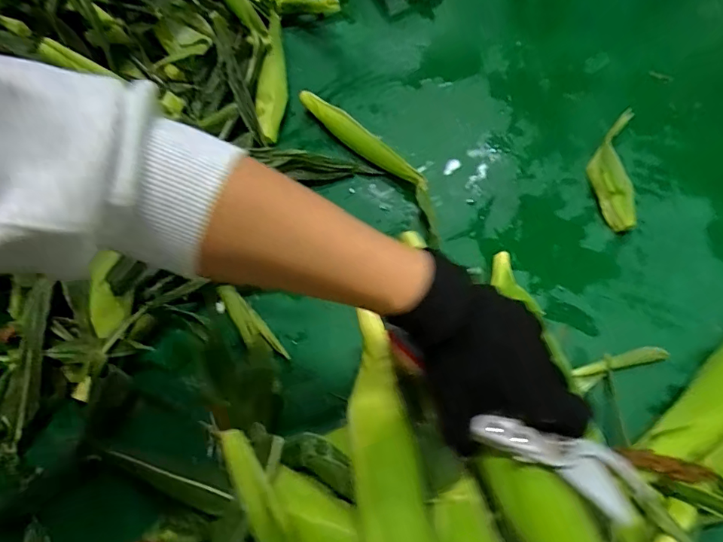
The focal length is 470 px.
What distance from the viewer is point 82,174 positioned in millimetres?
209

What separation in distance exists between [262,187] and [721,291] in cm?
50.0

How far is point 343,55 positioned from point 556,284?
454 millimetres

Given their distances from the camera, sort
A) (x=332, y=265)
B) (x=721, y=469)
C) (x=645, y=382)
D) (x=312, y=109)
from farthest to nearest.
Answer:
(x=312, y=109) > (x=645, y=382) > (x=721, y=469) > (x=332, y=265)

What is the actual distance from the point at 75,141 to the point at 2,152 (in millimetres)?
25

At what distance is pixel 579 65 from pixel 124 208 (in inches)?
25.92

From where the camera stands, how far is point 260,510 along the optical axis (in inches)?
13.66

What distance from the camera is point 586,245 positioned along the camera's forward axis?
514mm

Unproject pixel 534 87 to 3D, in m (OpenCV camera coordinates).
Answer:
(0.242, -0.257, 0.632)

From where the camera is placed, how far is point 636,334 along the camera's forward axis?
1.522 ft

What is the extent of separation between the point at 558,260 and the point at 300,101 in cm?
39.3

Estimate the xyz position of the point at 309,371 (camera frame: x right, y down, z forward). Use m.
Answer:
(-0.053, 0.106, 0.499)

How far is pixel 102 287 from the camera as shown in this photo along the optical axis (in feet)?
1.535

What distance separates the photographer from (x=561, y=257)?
0.513 metres

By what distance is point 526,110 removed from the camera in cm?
61.0

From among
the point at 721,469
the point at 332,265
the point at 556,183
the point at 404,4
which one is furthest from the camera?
the point at 404,4

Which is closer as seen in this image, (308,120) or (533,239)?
(533,239)

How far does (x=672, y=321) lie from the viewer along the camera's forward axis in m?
0.465

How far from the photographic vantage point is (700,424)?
1.199 feet

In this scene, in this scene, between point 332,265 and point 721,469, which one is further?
point 721,469

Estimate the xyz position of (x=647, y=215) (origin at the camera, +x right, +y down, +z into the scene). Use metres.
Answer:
(0.339, -0.066, 0.522)

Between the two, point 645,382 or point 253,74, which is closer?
point 645,382

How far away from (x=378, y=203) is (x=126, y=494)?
396 millimetres
